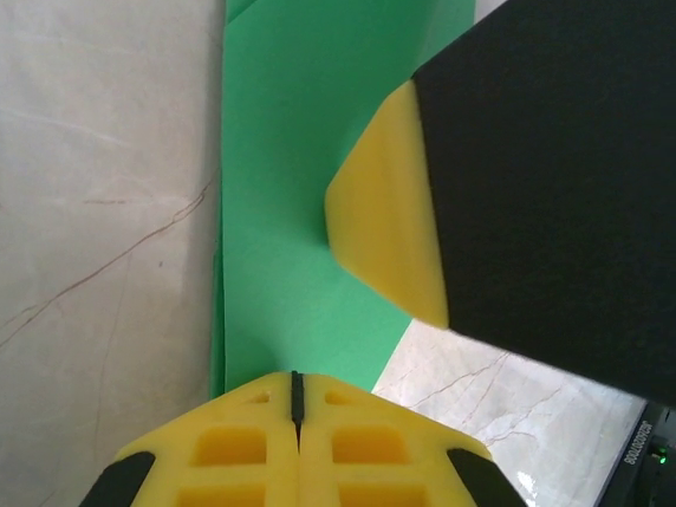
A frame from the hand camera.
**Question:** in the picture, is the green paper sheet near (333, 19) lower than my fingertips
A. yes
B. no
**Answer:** B

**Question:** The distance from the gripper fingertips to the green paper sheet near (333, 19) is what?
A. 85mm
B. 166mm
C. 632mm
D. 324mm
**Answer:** A

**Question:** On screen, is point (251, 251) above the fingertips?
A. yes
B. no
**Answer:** A

